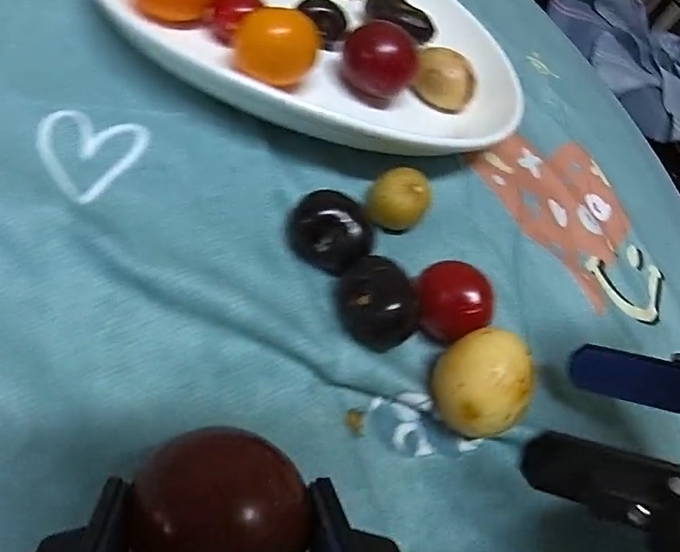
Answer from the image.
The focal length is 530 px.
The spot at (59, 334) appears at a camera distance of 14.2 cm.
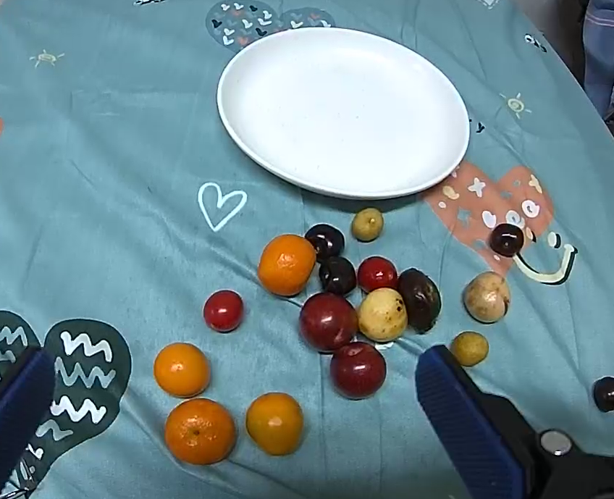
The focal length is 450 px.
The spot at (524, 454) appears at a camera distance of 7.2 cm.
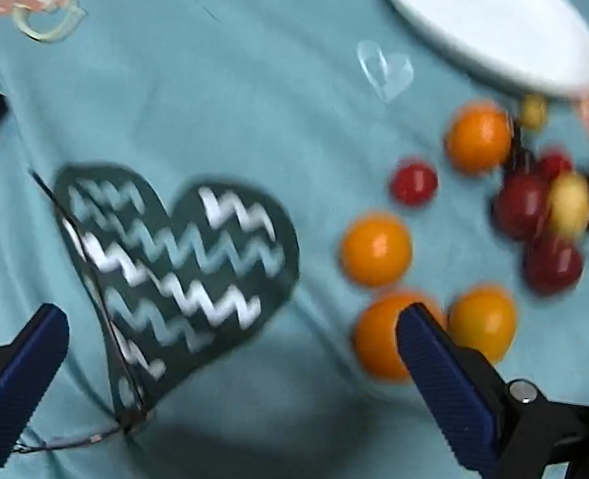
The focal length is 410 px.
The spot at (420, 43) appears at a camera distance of 30.3 cm.
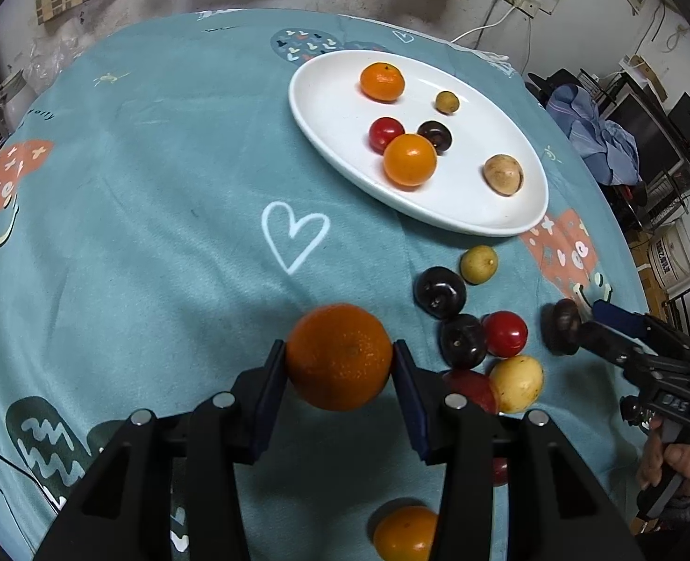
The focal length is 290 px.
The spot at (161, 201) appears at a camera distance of 15.6 cm.
